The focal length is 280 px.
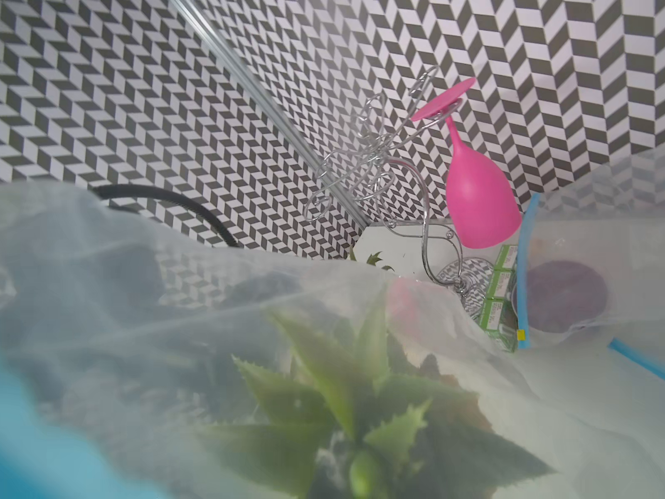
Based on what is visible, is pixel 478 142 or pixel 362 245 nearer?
pixel 478 142

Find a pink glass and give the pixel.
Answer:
(481,194)

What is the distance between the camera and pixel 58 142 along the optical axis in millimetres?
570

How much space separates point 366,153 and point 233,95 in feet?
1.20

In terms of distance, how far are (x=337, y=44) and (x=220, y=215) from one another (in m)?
0.45

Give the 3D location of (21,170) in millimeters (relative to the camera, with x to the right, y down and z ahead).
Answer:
(-552, -130, 547)

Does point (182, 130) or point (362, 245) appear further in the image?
point (362, 245)

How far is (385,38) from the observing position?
1.509 ft

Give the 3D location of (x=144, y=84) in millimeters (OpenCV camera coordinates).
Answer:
(-397, -327, 636)

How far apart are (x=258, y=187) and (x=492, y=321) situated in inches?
25.23

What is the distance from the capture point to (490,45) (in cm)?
37.8

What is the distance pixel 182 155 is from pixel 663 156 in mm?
854

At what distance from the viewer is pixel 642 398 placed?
0.26 metres

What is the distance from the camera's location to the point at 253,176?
0.78 m

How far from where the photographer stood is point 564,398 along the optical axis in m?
0.31

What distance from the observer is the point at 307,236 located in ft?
2.89

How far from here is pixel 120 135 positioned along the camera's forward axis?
0.62 meters

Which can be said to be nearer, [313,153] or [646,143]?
[646,143]
